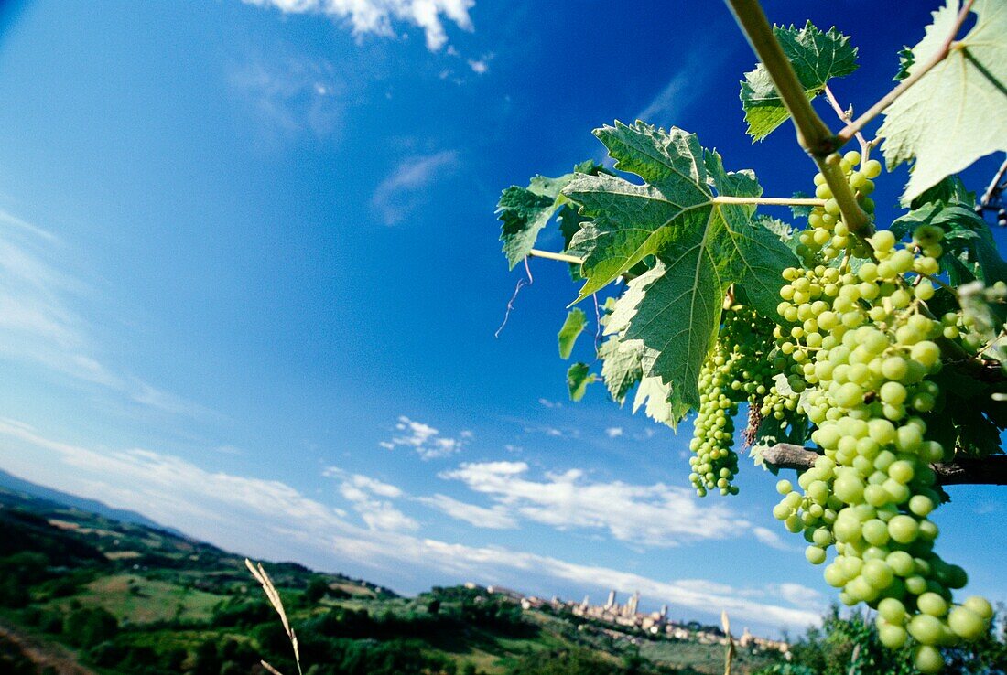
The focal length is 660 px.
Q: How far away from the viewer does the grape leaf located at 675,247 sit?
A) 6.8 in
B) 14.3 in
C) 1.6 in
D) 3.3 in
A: B
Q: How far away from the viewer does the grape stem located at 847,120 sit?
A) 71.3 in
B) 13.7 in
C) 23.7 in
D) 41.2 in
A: B
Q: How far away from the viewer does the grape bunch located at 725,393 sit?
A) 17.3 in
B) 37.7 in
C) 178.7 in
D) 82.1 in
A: A
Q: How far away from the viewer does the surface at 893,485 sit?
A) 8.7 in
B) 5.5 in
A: A
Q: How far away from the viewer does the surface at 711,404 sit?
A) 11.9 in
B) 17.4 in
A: B
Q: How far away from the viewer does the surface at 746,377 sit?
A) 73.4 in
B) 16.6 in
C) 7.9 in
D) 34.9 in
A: B
